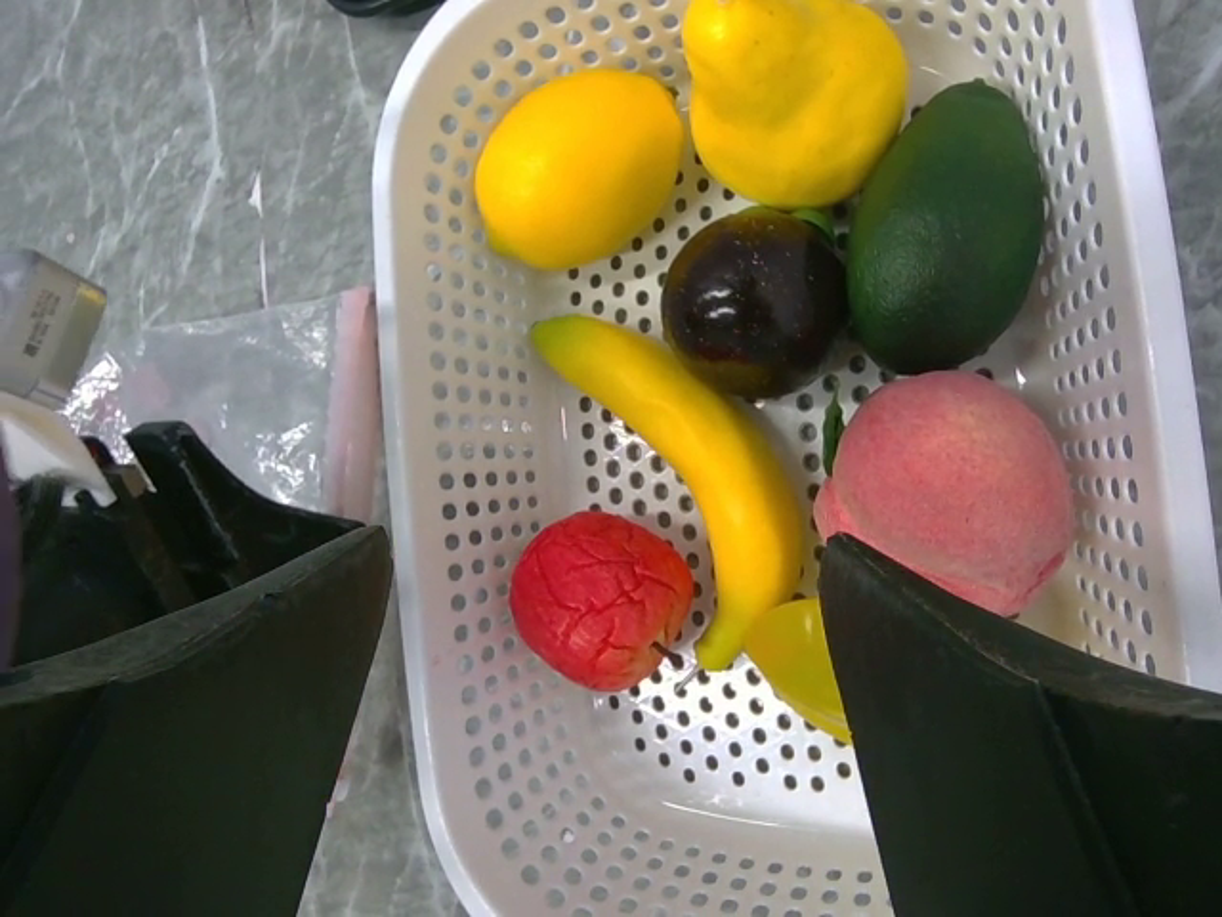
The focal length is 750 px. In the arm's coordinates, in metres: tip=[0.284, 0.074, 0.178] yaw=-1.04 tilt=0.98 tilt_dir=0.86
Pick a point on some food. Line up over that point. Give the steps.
Food: at (579, 167)
Spot straight below the gripper: (775, 514)
Gap right in the image ≈ -0.065 m
Gap up in the image ≈ 0.129 m
Image right, in the arm's axes = (cos(yaw), sin(yaw)) = (cos(-1.04), sin(-1.04)) = (0.506, -0.862)
Image up, in the arm's axes = (-sin(yaw), cos(yaw)) = (0.862, 0.506)
Move = gap right × image right + gap up × image up = -0.065 × (0.506, -0.862) + 0.129 × (0.862, 0.506) = (0.078, 0.121) m
Goal = tip + move = (0.284, 0.074) + (0.078, 0.121) = (0.362, 0.195) m
Distance to move = √(0.078² + 0.121²) = 0.144 m
Lined up already (within 0.02 m)? 0.144 ≥ 0.02, so no
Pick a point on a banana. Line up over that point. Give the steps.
Banana: at (621, 367)
Spot straight below the gripper: (775, 514)
Gap right in the image ≈ -0.058 m
Gap up in the image ≈ 0.056 m
Image right, in the arm's axes = (cos(yaw), sin(yaw)) = (cos(-1.04), sin(-1.04)) = (0.506, -0.862)
Image up, in the arm's axes = (-sin(yaw), cos(yaw)) = (0.862, 0.506)
Move = gap right × image right + gap up × image up = -0.058 × (0.506, -0.862) + 0.056 × (0.862, 0.506) = (0.019, 0.078) m
Goal = tip + move = (0.284, 0.074) + (0.019, 0.078) = (0.303, 0.152) m
Distance to move = √(0.019² + 0.078²) = 0.080 m
Lined up already (within 0.02 m)? 0.080 ≥ 0.02, so no
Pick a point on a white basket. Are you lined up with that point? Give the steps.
White basket: at (642, 801)
Spot straight below the gripper: (775, 514)
Gap right in the image ≈ -0.063 m
Gap up in the image ≈ -0.124 m
Image right, in the arm's axes = (cos(yaw), sin(yaw)) = (cos(-1.04), sin(-1.04)) = (0.506, -0.862)
Image up, in the arm's axes = (-sin(yaw), cos(yaw)) = (0.862, 0.506)
Move = gap right × image right + gap up × image up = -0.063 × (0.506, -0.862) + (-0.124) × (0.862, 0.506) = (-0.139, -0.008) m
Goal = tip + move = (0.284, 0.074) + (-0.139, -0.008) = (0.145, 0.066) m
Distance to move = √((-0.139)² + (-0.008)²) = 0.139 m
Lined up (within 0.02 m)? 0.139 ≥ 0.02, so no
